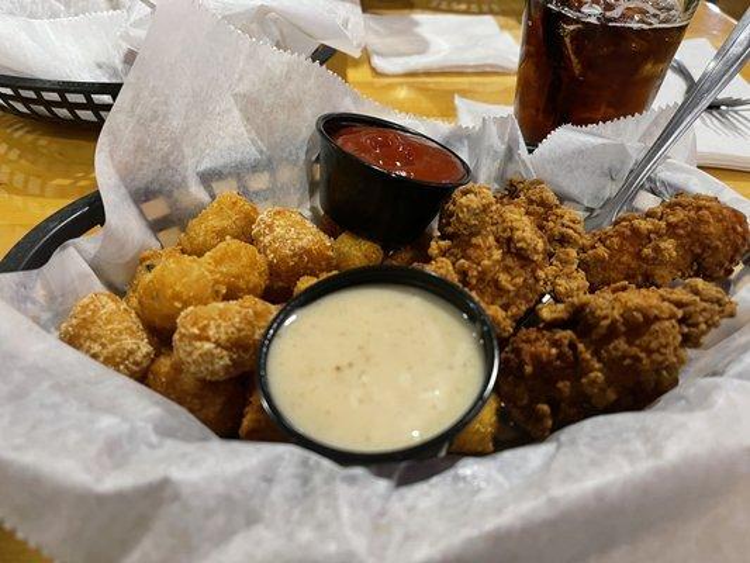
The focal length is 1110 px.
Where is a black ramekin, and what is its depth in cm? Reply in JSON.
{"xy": [401, 280], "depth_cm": 36.4}
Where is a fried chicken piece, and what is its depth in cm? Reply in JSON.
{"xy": [605, 353], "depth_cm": 36.2}
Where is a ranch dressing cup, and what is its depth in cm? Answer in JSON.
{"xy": [379, 365], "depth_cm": 33.7}
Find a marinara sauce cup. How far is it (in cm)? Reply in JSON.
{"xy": [377, 186], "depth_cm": 40.6}
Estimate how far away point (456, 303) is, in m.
0.358
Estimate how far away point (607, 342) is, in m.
0.364
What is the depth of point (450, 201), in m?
0.405
